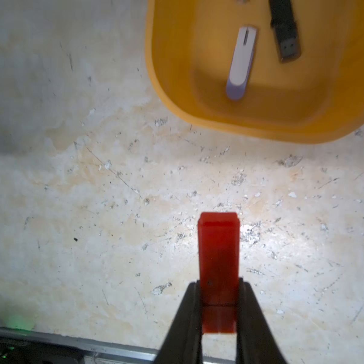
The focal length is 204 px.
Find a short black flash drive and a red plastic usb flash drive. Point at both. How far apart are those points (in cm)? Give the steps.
Short black flash drive: at (285, 34), depth ≈ 17.3 cm
Red plastic usb flash drive: at (218, 249), depth ≈ 7.3 cm
Offset across the image ≈ 15.0 cm
Depth offset = 17.3 - 7.3 = 10.0 cm
Distance = √(offset across the image² + depth offset²) = √(15.0² + 10.0²) = 18.0 cm
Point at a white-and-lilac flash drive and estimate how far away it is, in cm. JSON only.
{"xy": [241, 60], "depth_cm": 18.3}
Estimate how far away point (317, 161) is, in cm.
19.5
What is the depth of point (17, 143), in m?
0.236
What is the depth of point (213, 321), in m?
0.074
